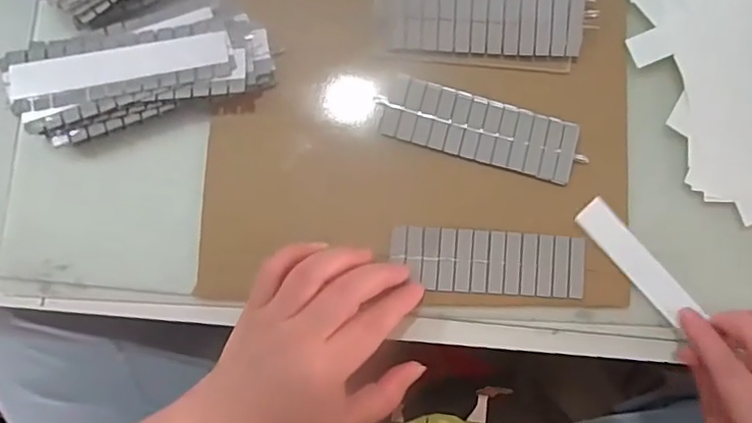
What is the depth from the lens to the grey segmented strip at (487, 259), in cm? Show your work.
Opposite edges: (390, 258), (584, 267)
Real size across the view ≈ 12.5 cm
Size in the image = sqrt((584 - 390)^2 + (267 - 258)^2) = 194 px
Focal length ≈ 590 px
Depth = focal length * real size / size in the image = 590 * 12.5 / 194 = 38.0 cm
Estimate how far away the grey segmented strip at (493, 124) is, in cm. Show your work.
Opposite edges: (375, 99), (587, 161)
Real size across the view ≈ 14.5 cm
Size in the image = sqrt((587 - 375)^2 + (161 - 99)^2) = 221 px
Depth = focal length * real size / size in the image = 590 * 14.5 / 221 = 38.7 cm
